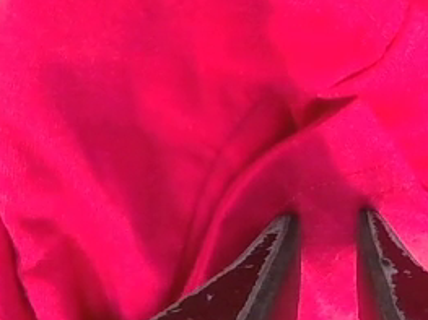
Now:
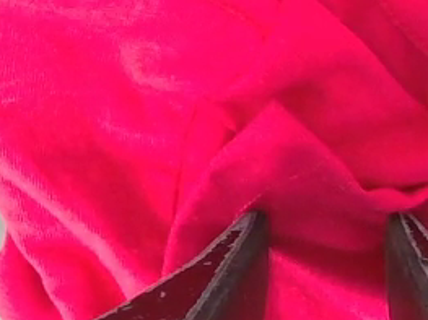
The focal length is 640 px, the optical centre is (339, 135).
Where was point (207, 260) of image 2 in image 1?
on the gripper
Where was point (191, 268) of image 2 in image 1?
on the gripper
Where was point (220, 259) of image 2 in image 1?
on the gripper
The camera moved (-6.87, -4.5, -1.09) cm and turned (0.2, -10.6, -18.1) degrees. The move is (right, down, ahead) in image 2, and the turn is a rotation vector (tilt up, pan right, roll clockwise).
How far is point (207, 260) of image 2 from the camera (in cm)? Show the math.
Same point in image 1: it moves with the camera, so can't triangulate
Depth by eye: about 10.9 cm
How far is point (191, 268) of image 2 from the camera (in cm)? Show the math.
Same point in image 1: it moves with the camera, so can't triangulate
Depth by eye: about 10.4 cm
